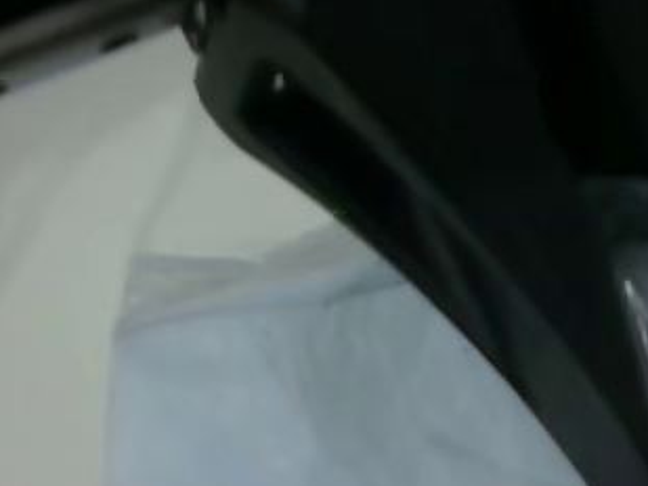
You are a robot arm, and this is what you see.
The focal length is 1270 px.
> What's the distance to point [265, 422] from the camera position in millimeters? Format: JSON
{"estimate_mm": 276}
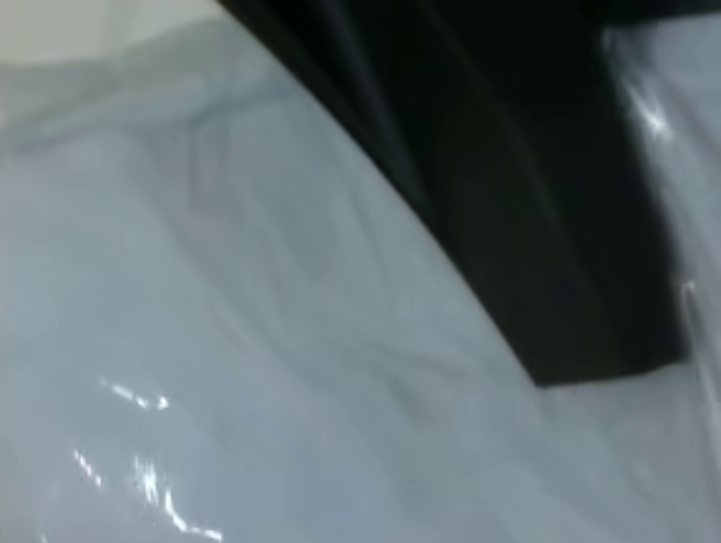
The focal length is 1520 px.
> What's the distance to point [76, 270] from the camera position in millimeters? Format: JSON
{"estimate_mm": 309}
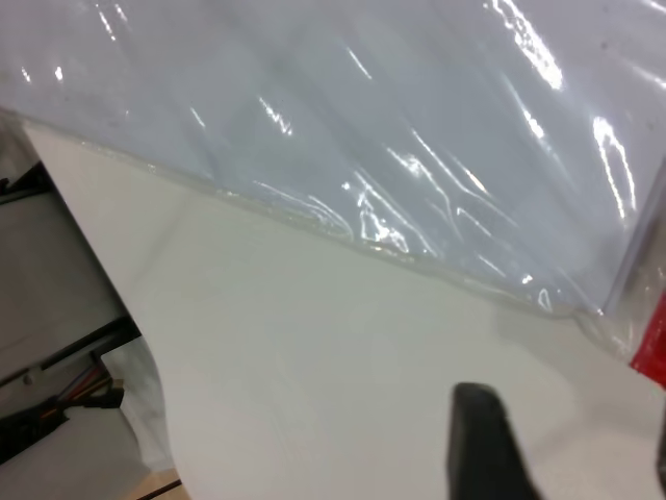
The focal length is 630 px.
> What's the distance to point [124, 249] from the camera position in millimeters? Format: JSON
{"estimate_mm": 233}
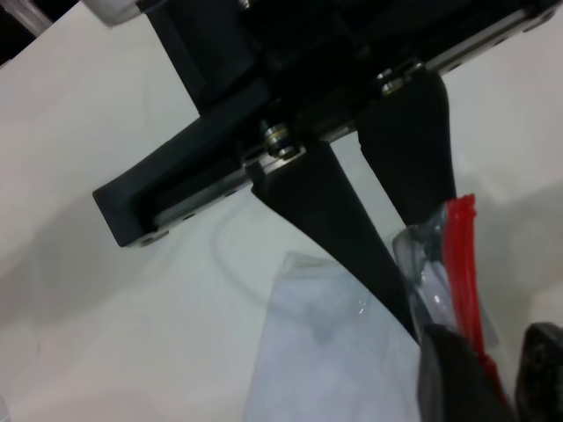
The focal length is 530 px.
> What's the distance to point [105, 112] from the camera position in millimeters? Format: JSON
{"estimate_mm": 487}
